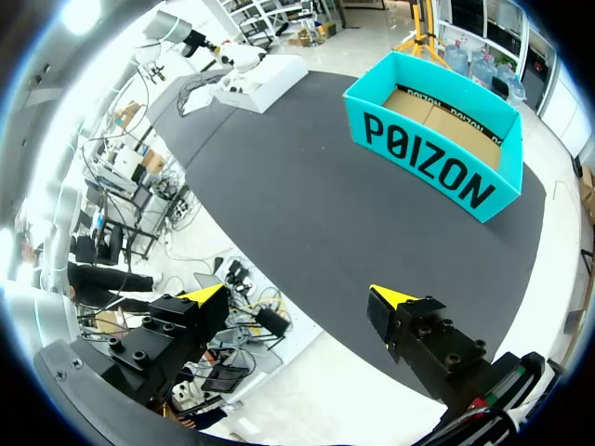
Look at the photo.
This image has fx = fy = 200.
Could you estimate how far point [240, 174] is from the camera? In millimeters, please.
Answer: 591
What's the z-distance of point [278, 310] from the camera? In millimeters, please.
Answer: 1066
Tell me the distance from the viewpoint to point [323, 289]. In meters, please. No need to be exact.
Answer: 0.40
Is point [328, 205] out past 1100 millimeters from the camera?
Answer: no
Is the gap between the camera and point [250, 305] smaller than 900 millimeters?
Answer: no
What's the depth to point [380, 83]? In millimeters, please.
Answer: 414
